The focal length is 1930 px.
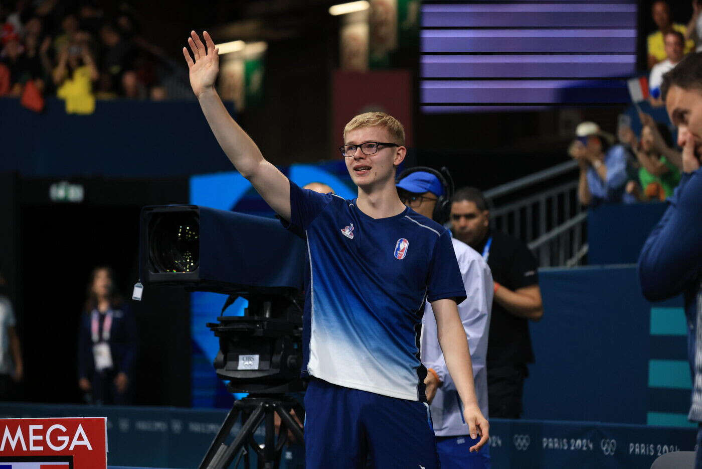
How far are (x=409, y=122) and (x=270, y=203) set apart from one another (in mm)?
20460

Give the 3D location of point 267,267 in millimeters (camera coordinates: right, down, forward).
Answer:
(-337, 134, 7738)

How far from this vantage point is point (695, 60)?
15.6ft

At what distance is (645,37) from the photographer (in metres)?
24.1

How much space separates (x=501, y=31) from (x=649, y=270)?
21.2m

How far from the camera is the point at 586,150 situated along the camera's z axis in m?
17.7

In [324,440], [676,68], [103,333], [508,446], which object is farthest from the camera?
[103,333]

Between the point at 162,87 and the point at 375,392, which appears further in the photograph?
the point at 162,87

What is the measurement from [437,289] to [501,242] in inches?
184

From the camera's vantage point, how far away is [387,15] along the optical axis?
29.5 meters

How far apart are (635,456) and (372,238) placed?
4.94 meters

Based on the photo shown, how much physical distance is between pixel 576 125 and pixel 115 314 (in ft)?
34.3

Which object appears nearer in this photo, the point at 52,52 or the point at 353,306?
the point at 353,306

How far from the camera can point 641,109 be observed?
1911 cm

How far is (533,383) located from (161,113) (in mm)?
9417

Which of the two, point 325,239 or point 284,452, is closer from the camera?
point 325,239

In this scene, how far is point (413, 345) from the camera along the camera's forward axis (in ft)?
20.6

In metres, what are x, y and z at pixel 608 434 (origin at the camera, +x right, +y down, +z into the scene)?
(1.47, 1.14, 11.03)

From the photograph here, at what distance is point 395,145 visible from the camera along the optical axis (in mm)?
6359

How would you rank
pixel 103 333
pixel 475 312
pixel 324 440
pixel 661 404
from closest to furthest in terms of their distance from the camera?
pixel 324 440, pixel 475 312, pixel 661 404, pixel 103 333

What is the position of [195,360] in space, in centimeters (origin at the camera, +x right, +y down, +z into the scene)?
(-170, 137, 2111)

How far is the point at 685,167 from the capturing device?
15.8 ft

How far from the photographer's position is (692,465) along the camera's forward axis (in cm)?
733
